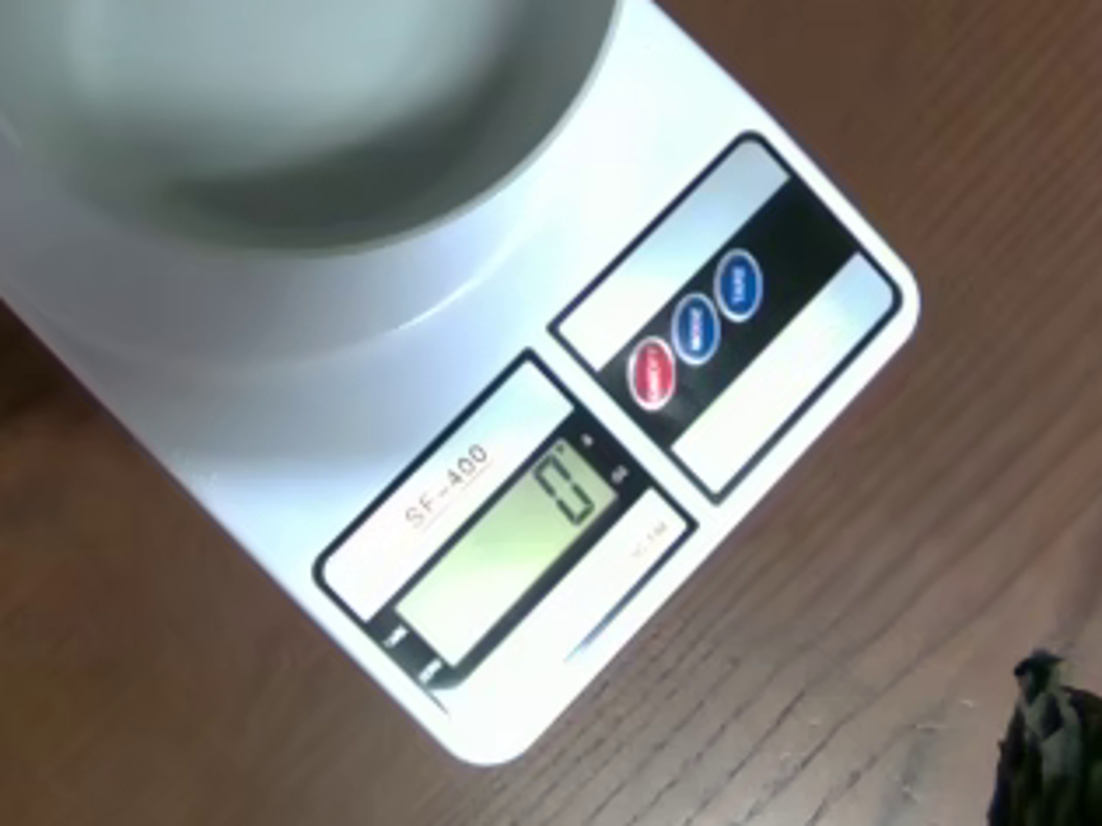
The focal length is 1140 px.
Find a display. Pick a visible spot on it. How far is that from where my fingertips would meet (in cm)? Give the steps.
Where the fingertips would meet: pixel (466, 751), depth ≈ 9.5 cm
Display: pixel (557, 498), depth ≈ 24.9 cm
Forward = object depth - fingertip depth = 24.9 - 9.5 = 15.4 cm
Right of the fingertips ≈ 1.8 cm
Down from the fingertips ≈ -0.1 cm
Straight-line distance = sqrt(forward^2 + right^2 + down^2) = sqrt(15.4^2 + 1.8^2 + (-0.1)^2) = 15.5 cm
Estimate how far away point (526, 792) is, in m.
0.256
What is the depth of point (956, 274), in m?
0.282
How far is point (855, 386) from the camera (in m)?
0.263
